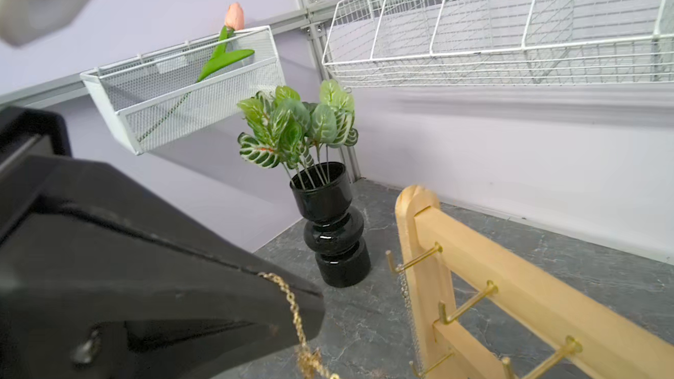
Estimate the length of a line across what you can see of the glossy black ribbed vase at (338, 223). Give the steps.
True size ≈ 9.8 cm
Opposite edges: (304, 232), (362, 217)
Size in pixels = √((362 - 304)² + (232 - 217)²) = 60 px
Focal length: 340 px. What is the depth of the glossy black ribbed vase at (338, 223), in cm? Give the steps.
Depth = focal length × true size / size in pixels = 340 × 9.8 / 60 = 55.5 cm
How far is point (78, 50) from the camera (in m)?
0.52
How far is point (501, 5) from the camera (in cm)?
49.3
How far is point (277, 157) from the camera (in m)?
0.48
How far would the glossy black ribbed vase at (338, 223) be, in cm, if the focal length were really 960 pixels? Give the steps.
Depth = focal length × true size / size in pixels = 960 × 9.8 / 60 = 156.8 cm
